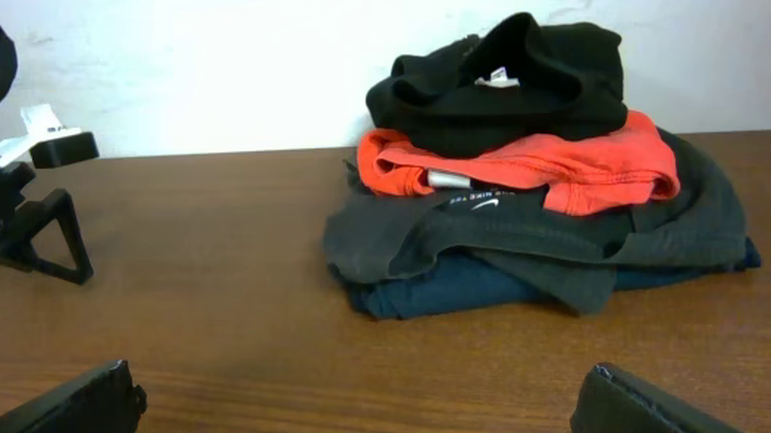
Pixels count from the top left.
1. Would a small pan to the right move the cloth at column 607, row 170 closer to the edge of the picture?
no
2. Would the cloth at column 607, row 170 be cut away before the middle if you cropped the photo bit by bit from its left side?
no
